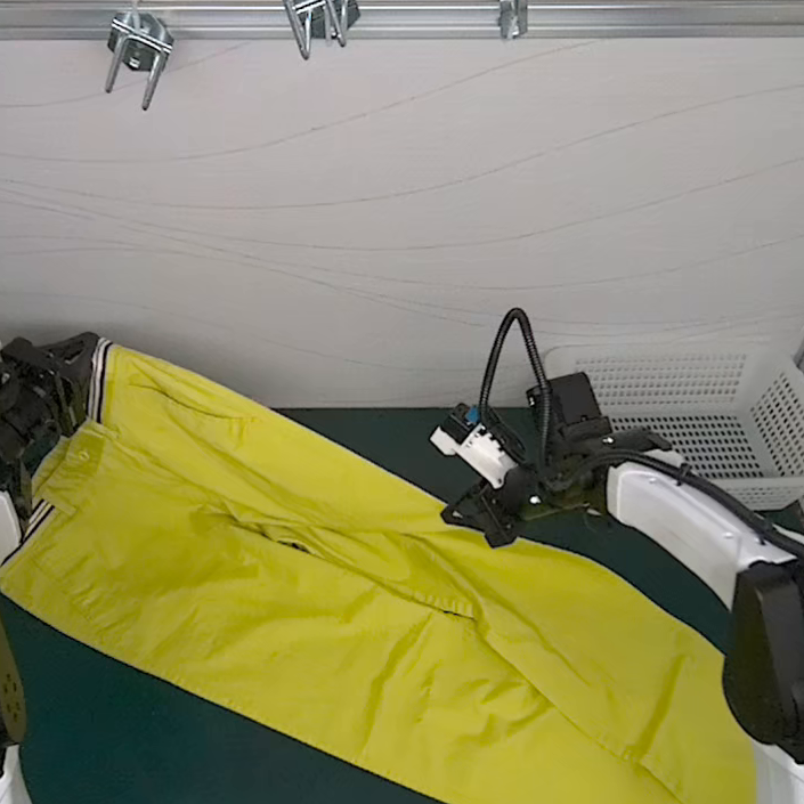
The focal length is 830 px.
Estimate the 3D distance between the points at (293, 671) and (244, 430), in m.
0.284
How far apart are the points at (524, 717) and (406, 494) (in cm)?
28.3
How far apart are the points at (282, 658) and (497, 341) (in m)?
0.442
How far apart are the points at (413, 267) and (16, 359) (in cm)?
51.4
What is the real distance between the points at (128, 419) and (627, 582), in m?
0.629
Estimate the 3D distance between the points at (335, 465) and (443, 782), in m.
0.367
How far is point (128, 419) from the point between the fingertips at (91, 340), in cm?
9.4
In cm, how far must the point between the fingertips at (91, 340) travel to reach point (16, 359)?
10.9
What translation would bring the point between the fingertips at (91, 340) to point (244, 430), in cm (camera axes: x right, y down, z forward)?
16.5, 9.7, 1.3
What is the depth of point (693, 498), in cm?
65.3
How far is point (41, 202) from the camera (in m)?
1.004
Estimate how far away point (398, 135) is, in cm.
93.1
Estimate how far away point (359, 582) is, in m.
1.032
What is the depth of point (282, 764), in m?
0.916
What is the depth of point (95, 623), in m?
1.001
